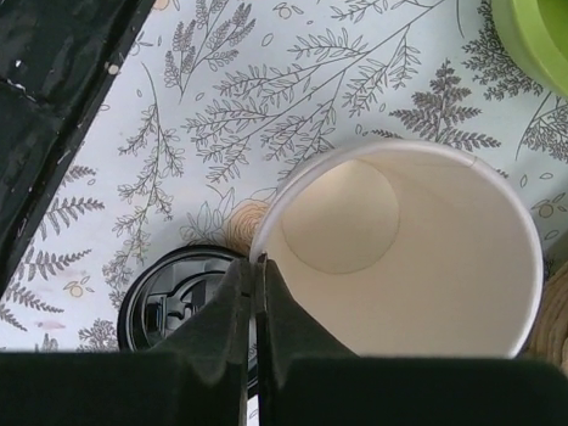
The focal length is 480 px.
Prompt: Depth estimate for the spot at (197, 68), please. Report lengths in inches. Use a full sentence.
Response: The spot at (197, 68) sits 10.1 in from the camera.

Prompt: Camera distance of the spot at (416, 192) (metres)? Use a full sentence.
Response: The spot at (416, 192) is at a depth of 0.200 m.

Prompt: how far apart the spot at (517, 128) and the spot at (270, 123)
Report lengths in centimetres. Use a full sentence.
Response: In the real scene, the spot at (517, 128) and the spot at (270, 123) are separated by 13.3 cm, point to point.

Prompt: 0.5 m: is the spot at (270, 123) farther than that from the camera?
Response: no

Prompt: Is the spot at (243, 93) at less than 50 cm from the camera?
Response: yes

